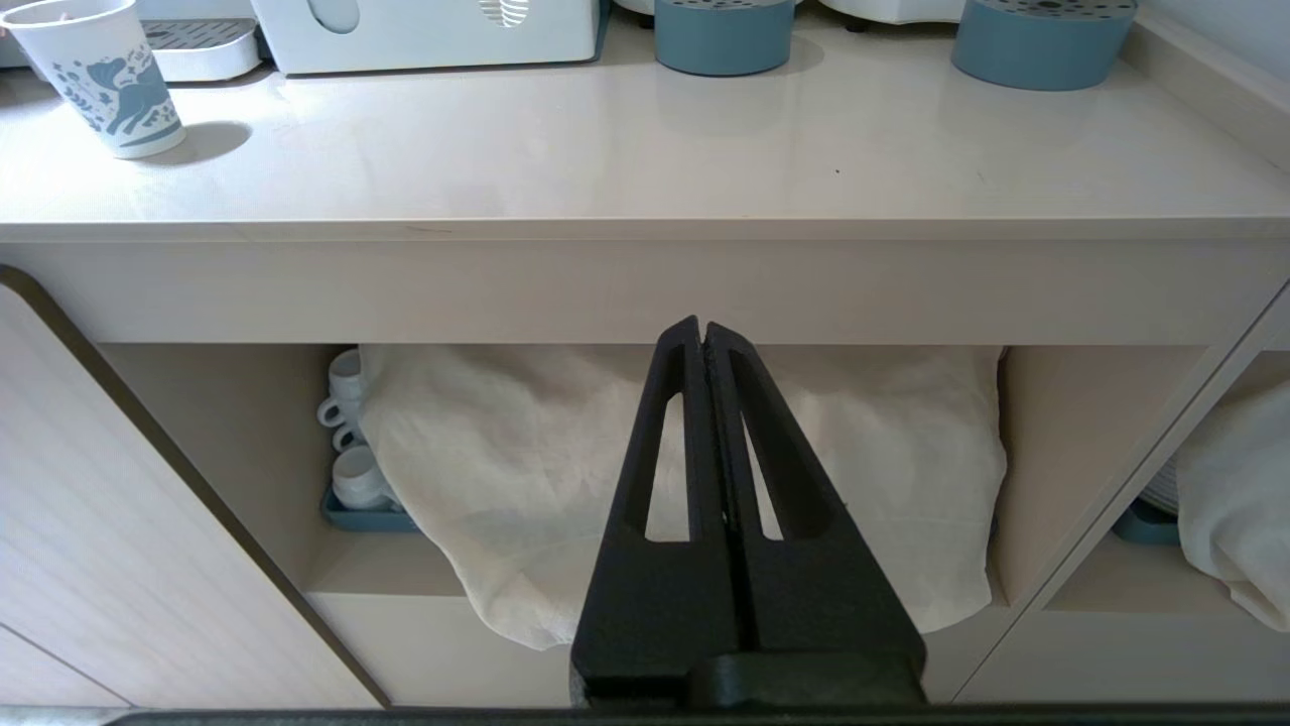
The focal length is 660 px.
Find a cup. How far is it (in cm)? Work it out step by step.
Location: (360, 485)
Edges: (343, 453), (372, 509)
Apparent size = √((372 - 343)² + (509 - 453)²) = 63 px
Actual size ≈ 7.5 cm
Distance = focal length · actual size / apparent size = 660 · 7.5 / 63 = 78.6 cm
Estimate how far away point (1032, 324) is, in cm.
43.2
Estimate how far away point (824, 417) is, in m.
0.65
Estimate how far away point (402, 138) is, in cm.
47.7
